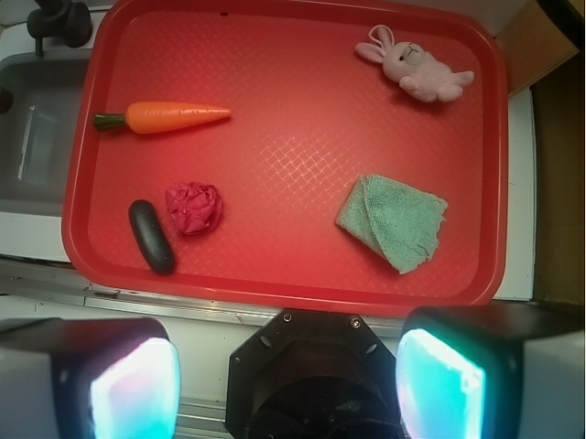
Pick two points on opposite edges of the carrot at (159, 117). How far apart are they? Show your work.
Real size ≈ 12.5 cm
Edge pixels: (93, 117), (228, 117)
Size in pixels = 228 − 93 = 135 px
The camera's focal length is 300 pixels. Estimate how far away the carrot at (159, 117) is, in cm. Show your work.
Distance from the camera = focal length × real size / size in pixels = 300 × 12.5 / 135 = 27.8 cm
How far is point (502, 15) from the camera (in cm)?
26.7
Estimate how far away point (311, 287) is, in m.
0.28
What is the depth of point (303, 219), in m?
0.28
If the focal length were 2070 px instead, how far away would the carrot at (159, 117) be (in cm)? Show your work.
Distance from the camera = focal length × real size / size in pixels = 2070 × 12.5 / 135 = 191.7 cm
